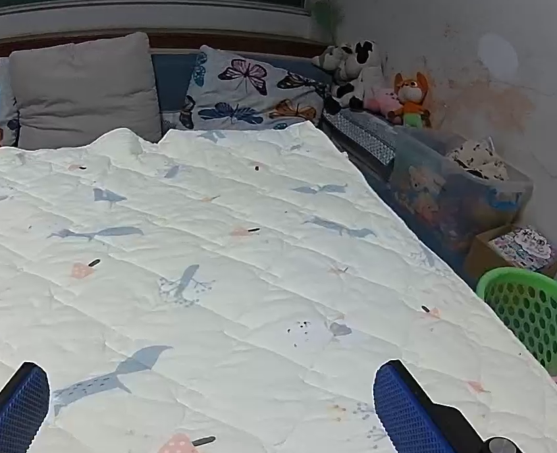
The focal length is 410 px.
Q: Does the photo show a quilt? (yes/no)
A: Yes
Q: Estimate the depth separation of the surface at column 333, row 0 relative to the surface at column 251, row 342.
A: The gap is 1778 mm.
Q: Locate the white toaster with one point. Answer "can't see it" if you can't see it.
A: can't see it
Q: Figure out whether the surface at column 318, row 159 or the surface at column 537, row 401 is nearer the camera.
A: It looks like the surface at column 537, row 401 is nearer.
